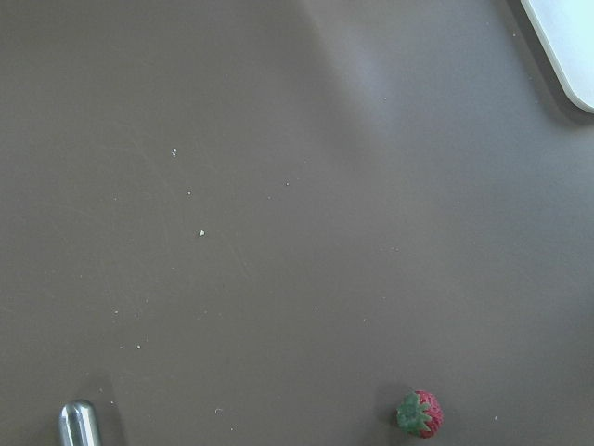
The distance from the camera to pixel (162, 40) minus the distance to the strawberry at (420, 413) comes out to 0.07 m.
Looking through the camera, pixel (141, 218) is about 0.34 m away.
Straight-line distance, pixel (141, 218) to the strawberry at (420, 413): 0.25 m.
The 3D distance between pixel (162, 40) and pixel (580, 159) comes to 0.39 m.
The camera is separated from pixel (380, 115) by 0.39 m.
